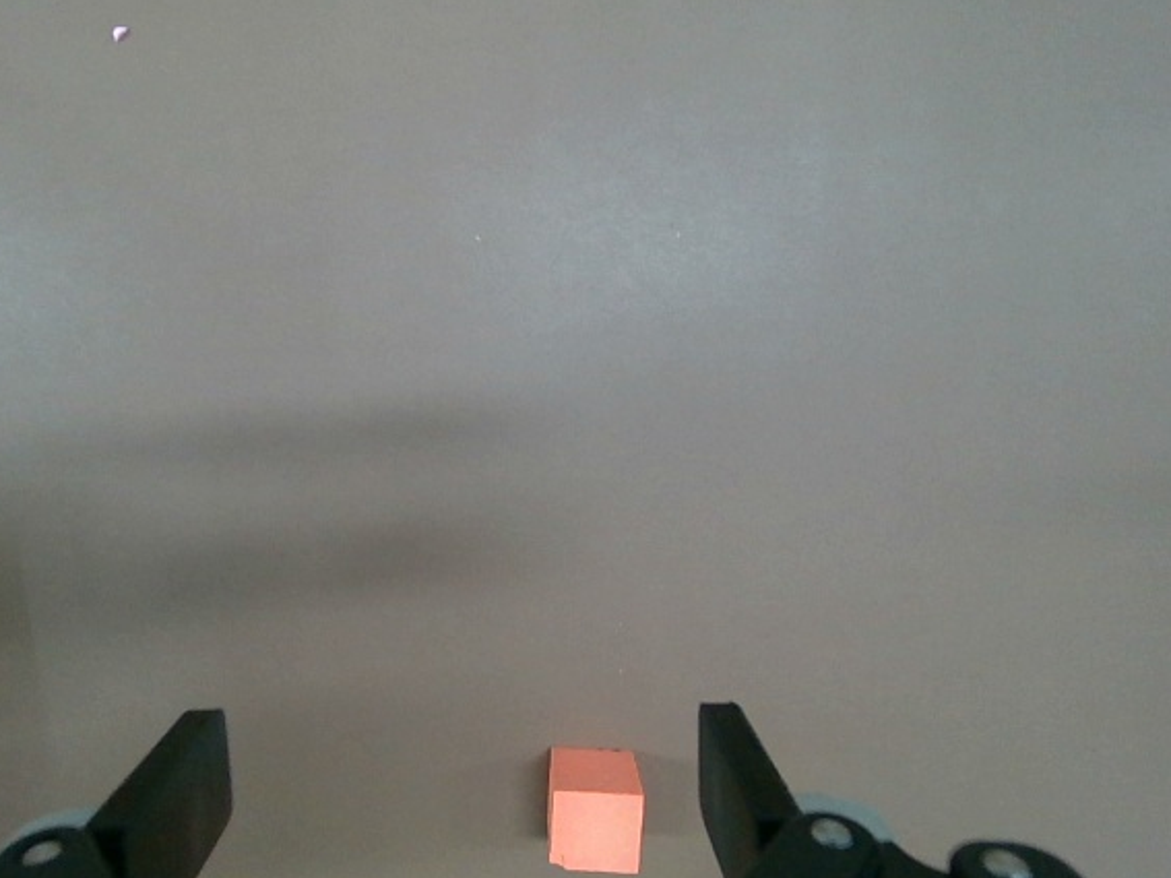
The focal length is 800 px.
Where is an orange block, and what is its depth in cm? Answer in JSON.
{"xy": [593, 798], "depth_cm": 54.2}
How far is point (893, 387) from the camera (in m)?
0.558
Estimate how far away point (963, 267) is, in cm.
54.7
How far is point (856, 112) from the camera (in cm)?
53.2
